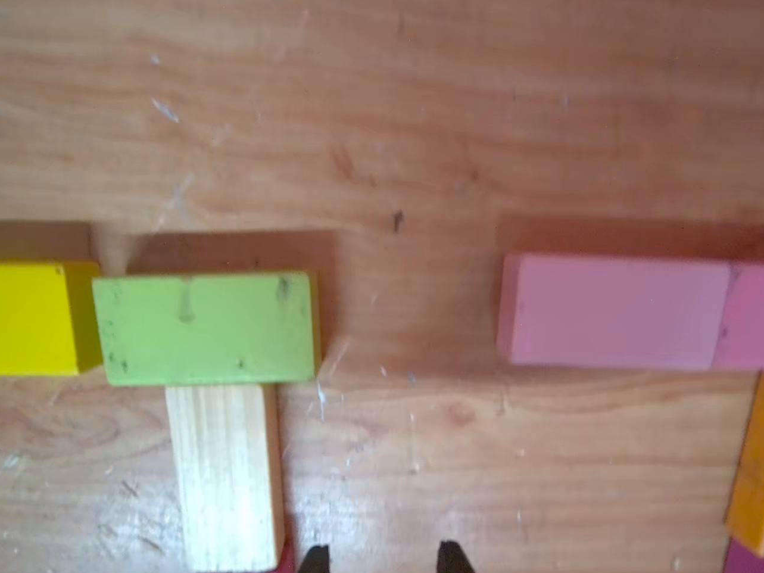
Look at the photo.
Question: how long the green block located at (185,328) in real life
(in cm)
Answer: 6.3 cm

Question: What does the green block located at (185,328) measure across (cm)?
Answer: 3.0 cm

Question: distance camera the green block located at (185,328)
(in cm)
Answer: 11.6 cm

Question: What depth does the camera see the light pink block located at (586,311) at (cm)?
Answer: 11.5 cm

